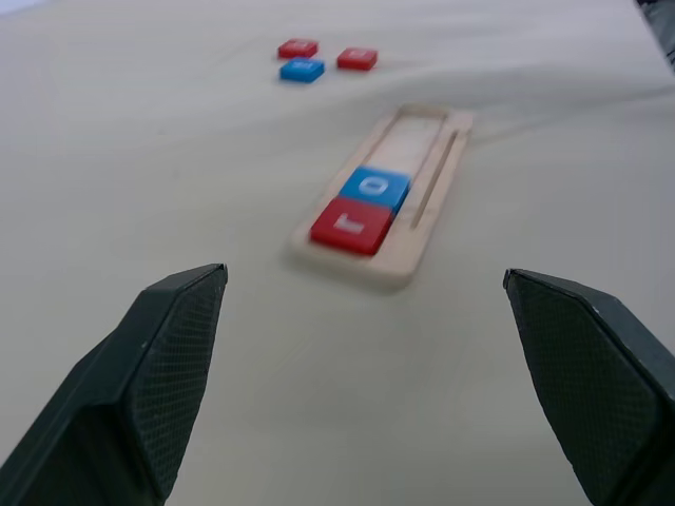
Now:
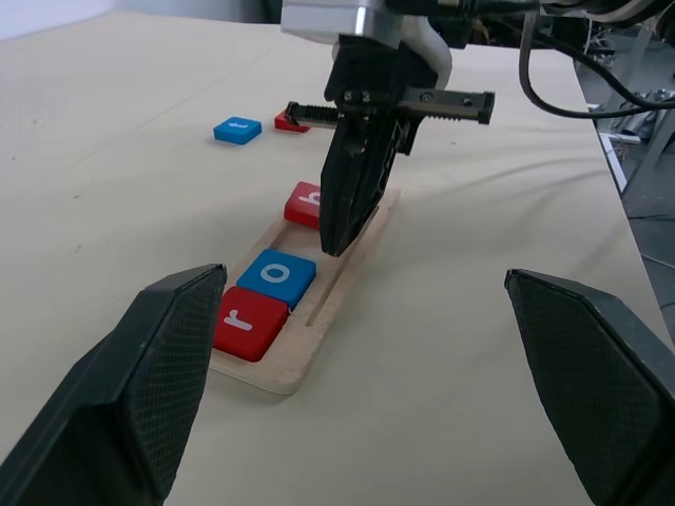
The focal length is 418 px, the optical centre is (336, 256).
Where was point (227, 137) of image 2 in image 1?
[293, 76]
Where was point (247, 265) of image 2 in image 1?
[343, 181]
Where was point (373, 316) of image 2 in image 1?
[468, 223]
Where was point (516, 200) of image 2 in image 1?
[588, 126]
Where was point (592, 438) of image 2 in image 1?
on the gripper
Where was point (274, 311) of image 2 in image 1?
[381, 214]
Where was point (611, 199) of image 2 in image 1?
out of view
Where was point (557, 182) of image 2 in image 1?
[627, 110]
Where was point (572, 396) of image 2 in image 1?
on the gripper
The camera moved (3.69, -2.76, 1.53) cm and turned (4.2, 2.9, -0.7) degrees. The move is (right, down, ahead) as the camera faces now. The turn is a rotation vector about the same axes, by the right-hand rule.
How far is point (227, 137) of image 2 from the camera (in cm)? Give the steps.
Match in image 1: (293, 76)
Lens distortion: small
With the camera's turn undone = (293, 76) rotated by (-4.2, -2.9, 0.7) degrees = (275, 110)
Parallax in x = 275 - 227 = 48 px
Pixels from centre = 275 - 336 = -61 px
Depth = (focal length × move right - pixels from centre × move ahead) / parallax = (418 × 3.69 - (-61) × 1.53) / 48 = (1542.42 - (-93.33)) / 48 = 1635.75 / 48 = 34.1 cm
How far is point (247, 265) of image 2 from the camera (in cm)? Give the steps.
Match in image 1: (343, 181)
Lens distortion: small
With the camera's turn undone = (343, 181) rotated by (-4.2, -2.9, 0.7) degrees = (323, 212)
Parallax in x = 323 - 247 = 76 px
Pixels from centre = 323 - 336 = -13 px
Depth = (focal length × move right - pixels from centre × move ahead) / parallax = (418 × 3.69 - (-13) × 1.53) / 76 = (1542.42 - (-19.89)) / 76 = 1562.31 / 76 = 20.6 cm
